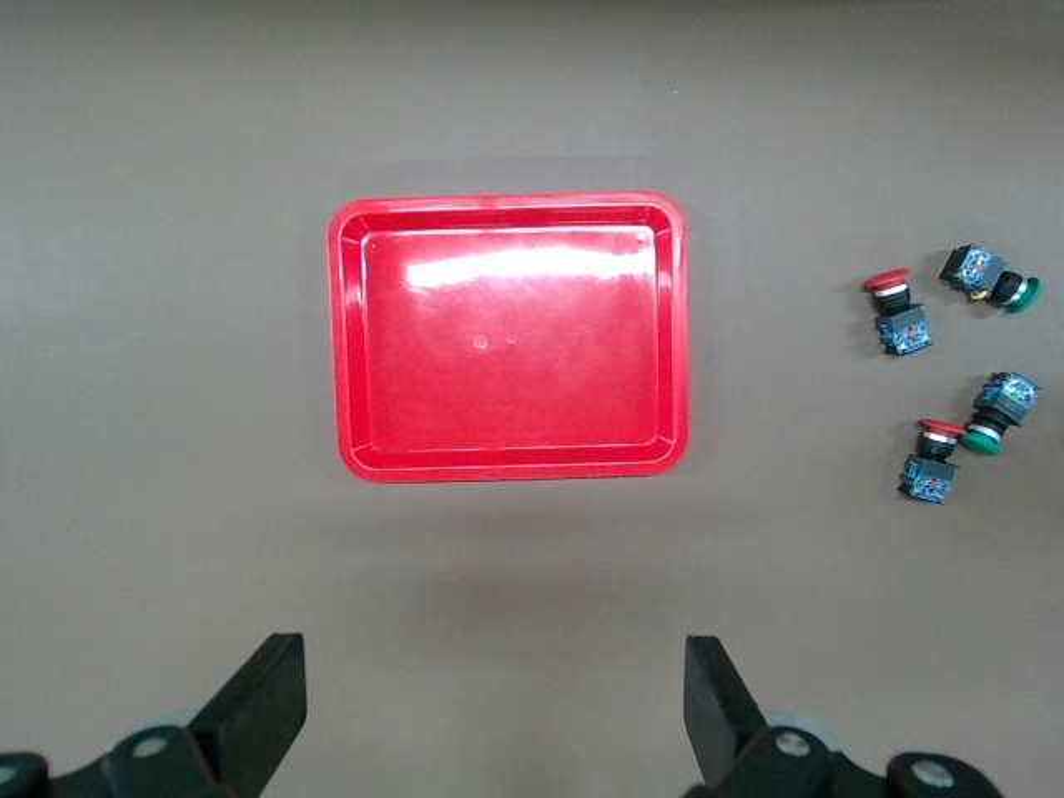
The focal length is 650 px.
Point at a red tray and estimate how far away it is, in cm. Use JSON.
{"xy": [506, 338], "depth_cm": 62.8}
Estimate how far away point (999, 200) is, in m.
0.622
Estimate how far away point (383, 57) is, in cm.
60.7
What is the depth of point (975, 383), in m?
0.637
